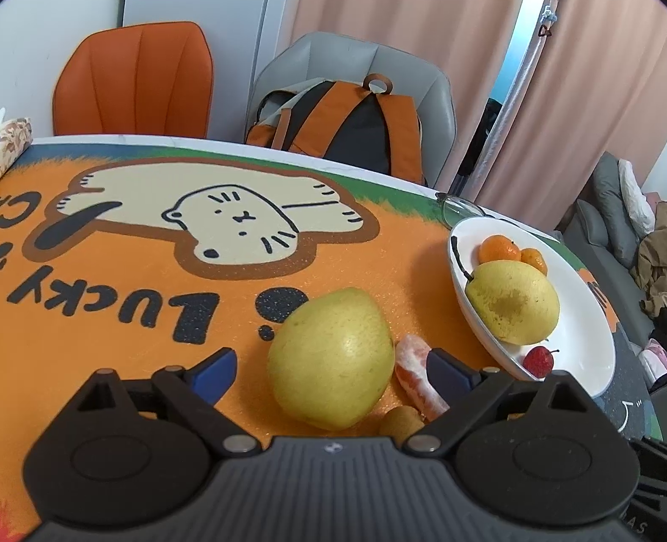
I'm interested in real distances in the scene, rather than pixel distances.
> Distance, the spot at (326, 378) to the spot at (564, 180)? Answer in a sentence.
In the real scene, the spot at (326, 378) and the spot at (564, 180) are separated by 1986mm, point to point.
> If you stretched a string from the spot at (467, 75) straight to the spot at (439, 216), how long would it be? Answer in a sentence.
Measured in 3D, the distance from the spot at (467, 75) to the spot at (439, 216) is 1223mm.
> Depth to the spot at (467, 75), please. Answer in a sentence.
The depth at the spot at (467, 75) is 1127mm.
> Tell me the distance from the viewpoint to the spot at (348, 201). Answer in a sentence.
From where the picture was taken, the spot at (348, 201) is about 326mm away.
> What's the range from the camera to the spot at (439, 216)? Answer in a sentence.
The spot at (439, 216) lies at roughly 354mm from the camera.
> Estimate depth: the spot at (230, 267). Answer in a sentence.
The distance between the lens and the spot at (230, 267) is 223mm.
> So how far away from us is the spot at (564, 180) in this picture? Answer in a sentence.
The depth of the spot at (564, 180) is 1438mm.
